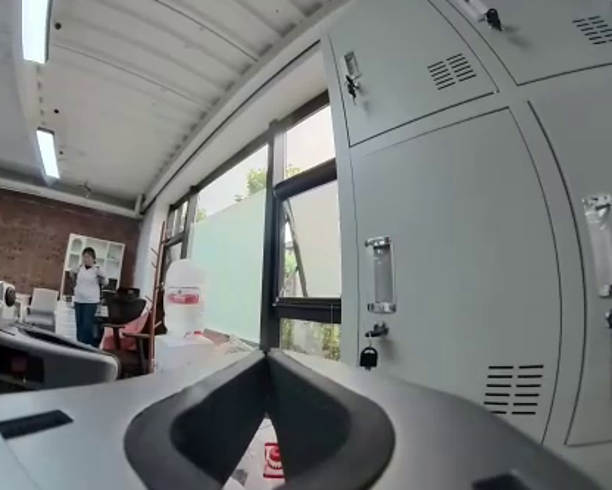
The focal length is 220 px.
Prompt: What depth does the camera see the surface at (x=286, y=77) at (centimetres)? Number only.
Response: 136

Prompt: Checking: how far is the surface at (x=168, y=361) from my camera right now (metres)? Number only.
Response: 0.98

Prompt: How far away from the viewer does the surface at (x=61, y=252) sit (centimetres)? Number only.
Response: 240

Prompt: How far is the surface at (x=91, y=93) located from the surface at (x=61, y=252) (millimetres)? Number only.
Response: 2902

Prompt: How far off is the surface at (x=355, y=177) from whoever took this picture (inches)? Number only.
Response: 15

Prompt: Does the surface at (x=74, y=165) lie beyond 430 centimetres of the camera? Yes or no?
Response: no

